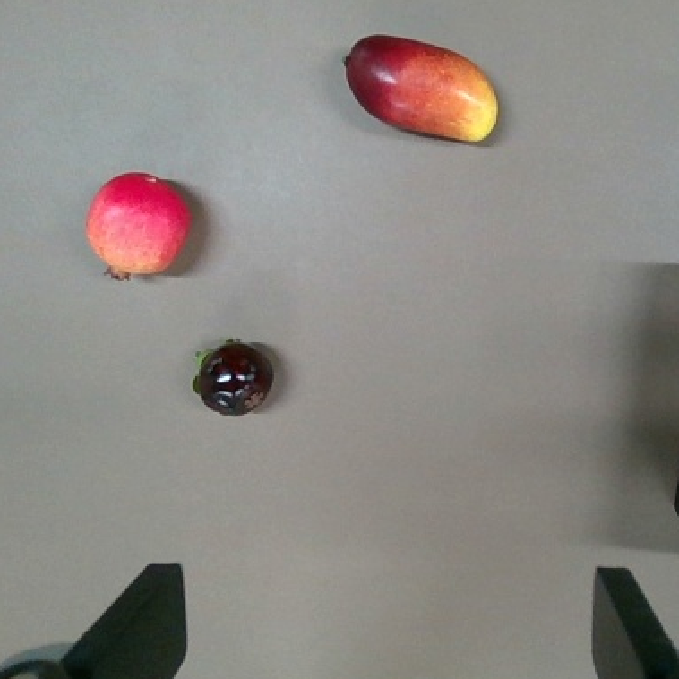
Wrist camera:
The length of the mango-shaped fruit at <416, 86> is what? (in cm) Number only. 11.7
Tell me the width of the mango-shaped fruit at <416, 86> in the real world. (in cm) Number only. 6.1
What width must the gripper clear to close on the dark fruit at <233, 378>? (in cm) Number only. 5.6
